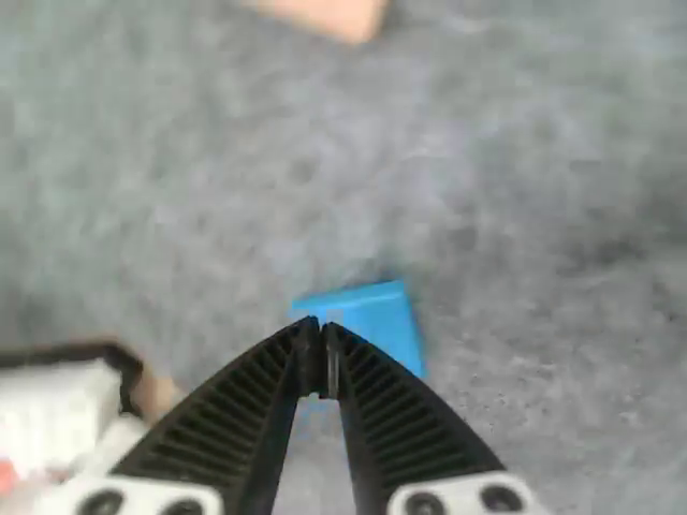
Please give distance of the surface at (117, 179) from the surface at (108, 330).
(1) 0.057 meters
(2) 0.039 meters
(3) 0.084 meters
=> (1)
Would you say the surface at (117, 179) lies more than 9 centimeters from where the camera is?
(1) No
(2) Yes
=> (2)
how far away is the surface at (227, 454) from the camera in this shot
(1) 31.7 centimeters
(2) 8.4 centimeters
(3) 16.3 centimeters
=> (2)
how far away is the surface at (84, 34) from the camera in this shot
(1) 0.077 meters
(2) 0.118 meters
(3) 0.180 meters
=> (2)
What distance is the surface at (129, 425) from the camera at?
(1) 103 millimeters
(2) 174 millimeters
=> (2)
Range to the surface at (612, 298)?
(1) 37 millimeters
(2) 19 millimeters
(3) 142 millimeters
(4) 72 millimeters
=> (3)
